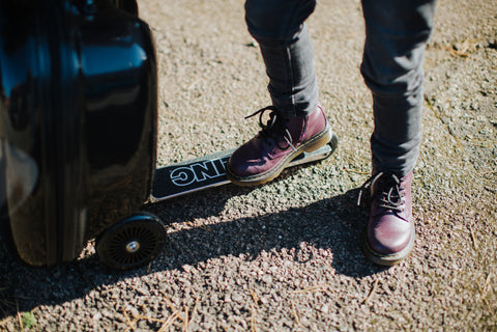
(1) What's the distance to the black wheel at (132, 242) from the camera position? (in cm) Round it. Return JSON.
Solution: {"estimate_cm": 109}
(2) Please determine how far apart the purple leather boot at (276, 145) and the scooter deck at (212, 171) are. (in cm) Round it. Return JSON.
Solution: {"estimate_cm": 15}
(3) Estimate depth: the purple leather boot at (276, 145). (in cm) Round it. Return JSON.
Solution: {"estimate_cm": 125}
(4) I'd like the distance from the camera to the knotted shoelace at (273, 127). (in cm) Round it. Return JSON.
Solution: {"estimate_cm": 125}
